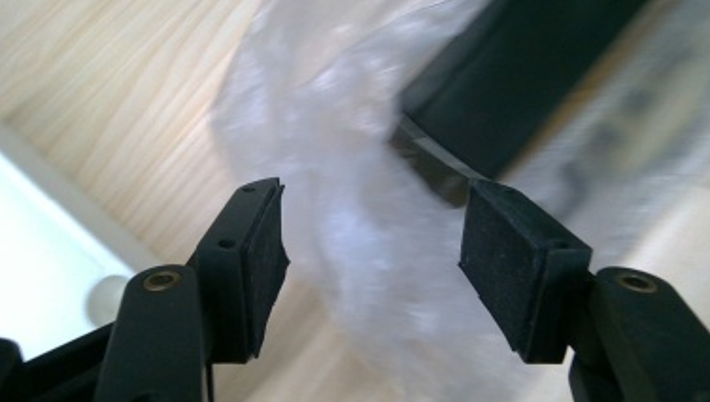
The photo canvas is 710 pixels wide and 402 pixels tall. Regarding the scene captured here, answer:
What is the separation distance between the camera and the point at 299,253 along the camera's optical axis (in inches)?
7.60

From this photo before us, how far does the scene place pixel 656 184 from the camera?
7.80 inches

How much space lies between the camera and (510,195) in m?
0.099

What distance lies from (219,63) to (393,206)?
0.396 ft

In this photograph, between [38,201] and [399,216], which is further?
[399,216]

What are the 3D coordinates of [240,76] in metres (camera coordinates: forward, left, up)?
(0.217, 0.061, 0.066)

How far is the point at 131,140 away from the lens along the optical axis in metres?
0.209

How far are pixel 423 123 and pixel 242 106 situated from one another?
0.093 meters

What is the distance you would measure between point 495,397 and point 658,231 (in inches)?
4.27

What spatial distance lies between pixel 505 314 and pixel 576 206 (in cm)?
13.1

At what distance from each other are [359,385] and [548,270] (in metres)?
0.127

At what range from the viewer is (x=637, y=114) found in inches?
8.18

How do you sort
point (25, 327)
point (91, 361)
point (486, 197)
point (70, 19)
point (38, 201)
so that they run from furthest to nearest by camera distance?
point (70, 19), point (25, 327), point (38, 201), point (486, 197), point (91, 361)

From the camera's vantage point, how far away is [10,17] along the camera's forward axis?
229 mm

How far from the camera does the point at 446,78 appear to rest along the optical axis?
0.202 metres

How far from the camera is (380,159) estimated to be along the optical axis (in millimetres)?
203

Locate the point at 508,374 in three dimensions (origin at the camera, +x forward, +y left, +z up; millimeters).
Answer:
(178, -67, -76)

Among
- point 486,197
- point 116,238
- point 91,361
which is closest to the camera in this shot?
point 91,361

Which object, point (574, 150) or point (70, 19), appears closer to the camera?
point (574, 150)

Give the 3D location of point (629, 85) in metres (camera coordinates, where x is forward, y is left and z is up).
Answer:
(0.212, -0.140, 0.059)

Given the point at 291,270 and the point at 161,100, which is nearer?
the point at 291,270

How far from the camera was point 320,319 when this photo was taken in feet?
0.609

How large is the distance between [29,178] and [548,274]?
0.144 m
